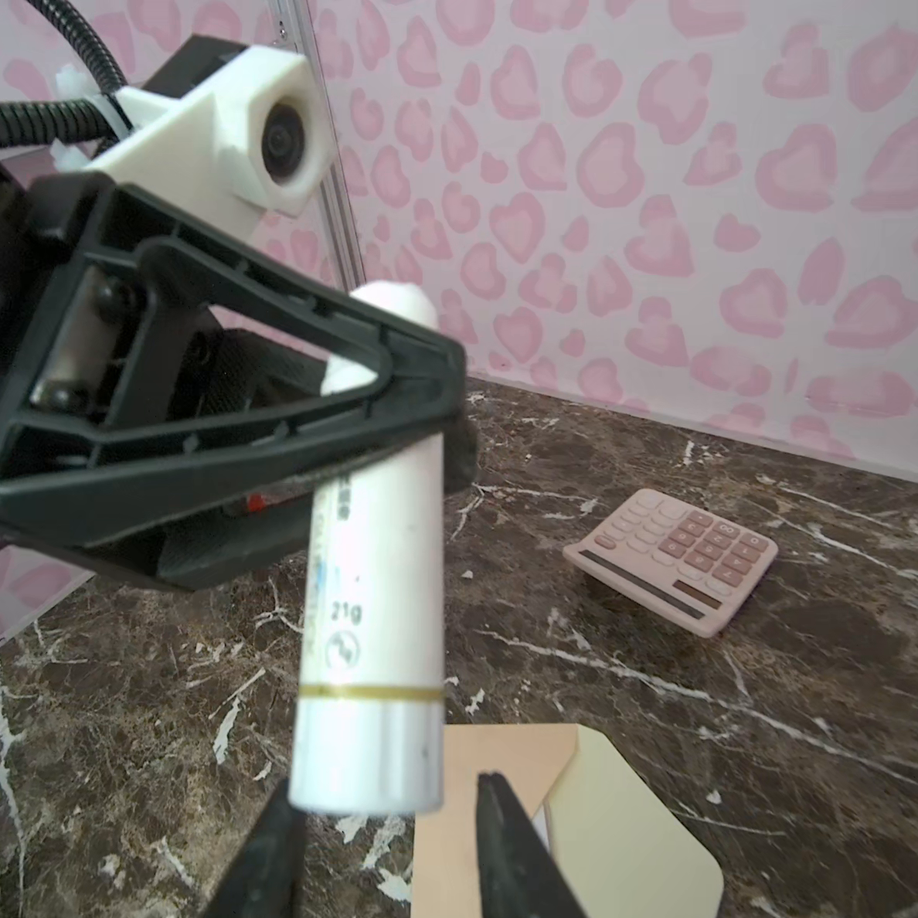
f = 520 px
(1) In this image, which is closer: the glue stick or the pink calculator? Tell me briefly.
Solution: I'd say the glue stick.
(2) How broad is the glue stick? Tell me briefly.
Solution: I'd say 2 cm.
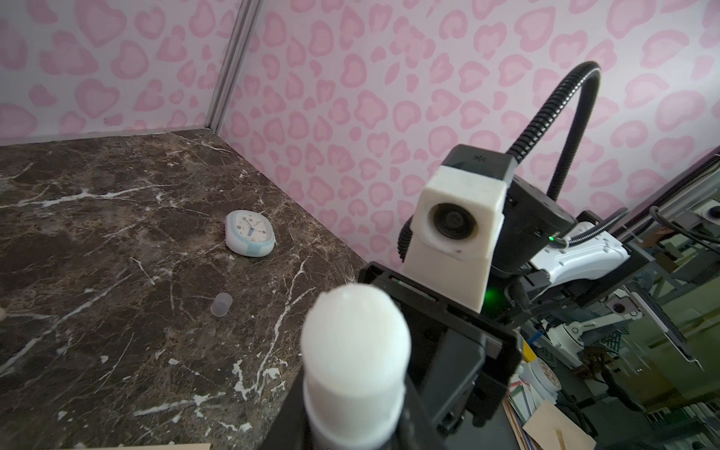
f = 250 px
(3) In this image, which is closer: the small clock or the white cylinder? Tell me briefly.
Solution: I'd say the white cylinder.
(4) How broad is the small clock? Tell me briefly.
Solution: I'd say 9 cm.
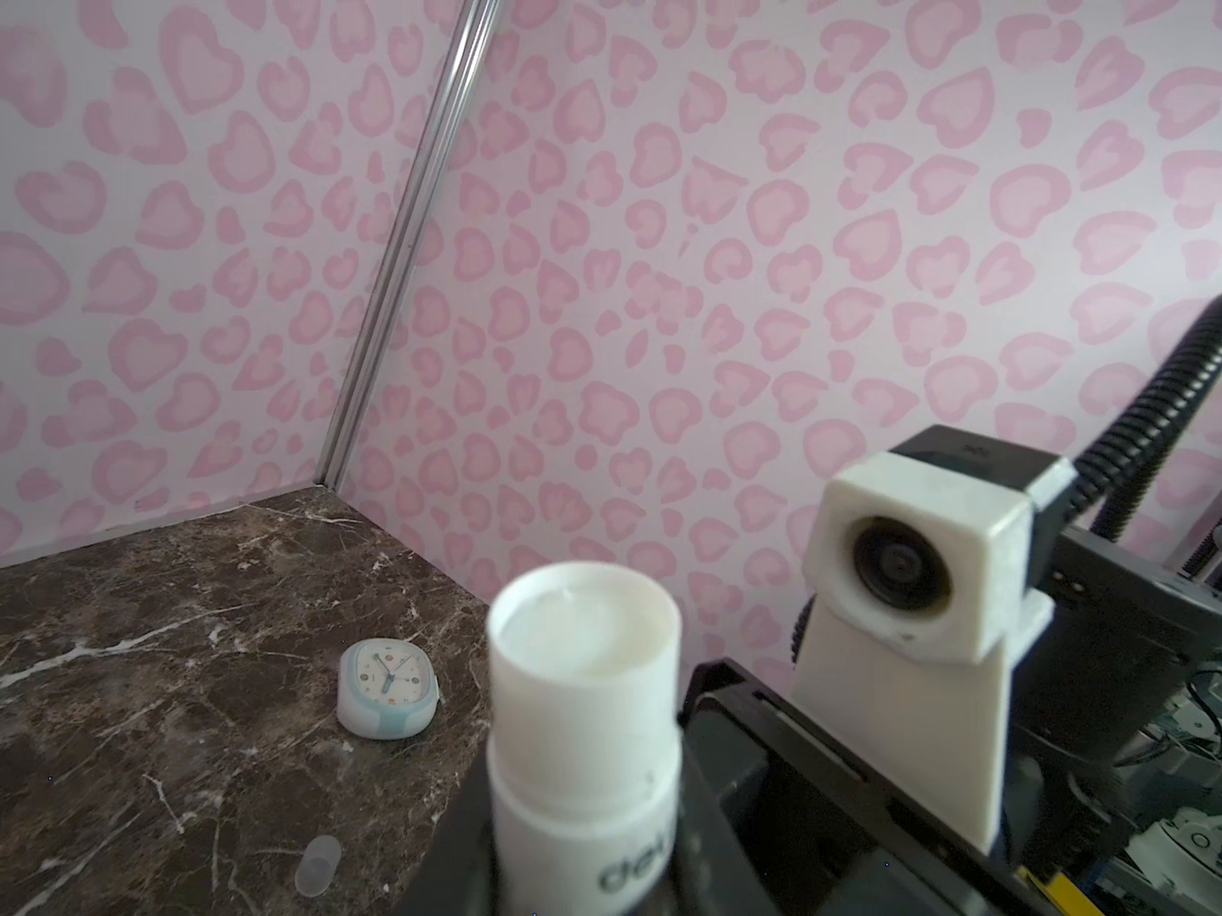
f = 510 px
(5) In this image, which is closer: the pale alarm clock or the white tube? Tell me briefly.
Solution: I'd say the white tube.
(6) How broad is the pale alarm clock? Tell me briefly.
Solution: I'd say 9 cm.
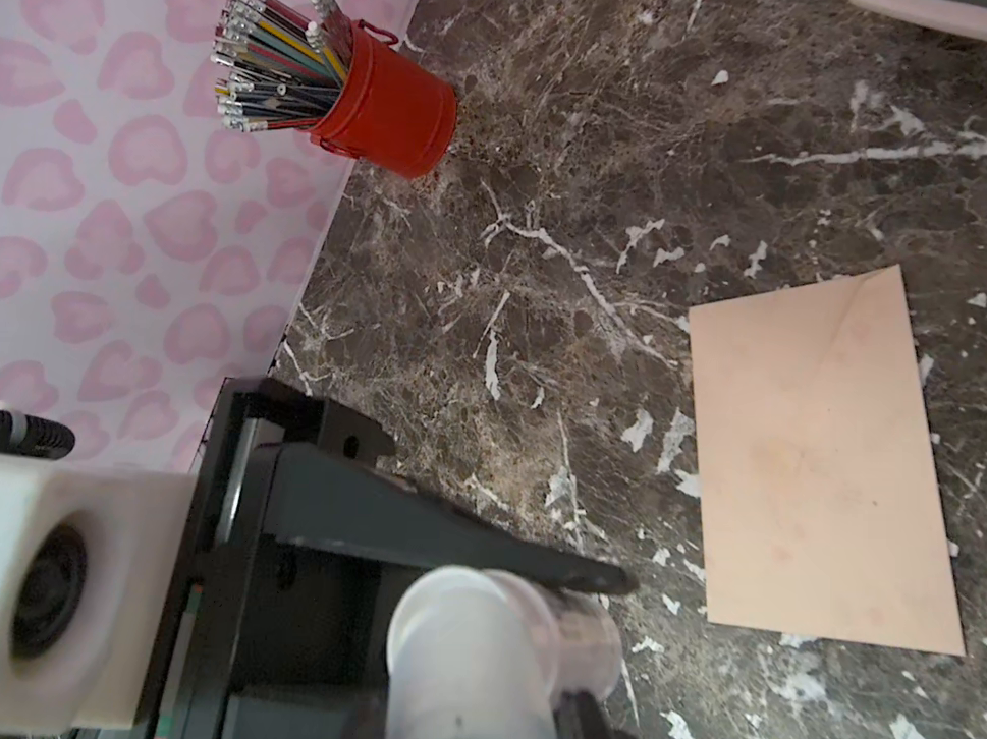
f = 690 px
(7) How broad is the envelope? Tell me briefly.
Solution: I'd say 11 cm.
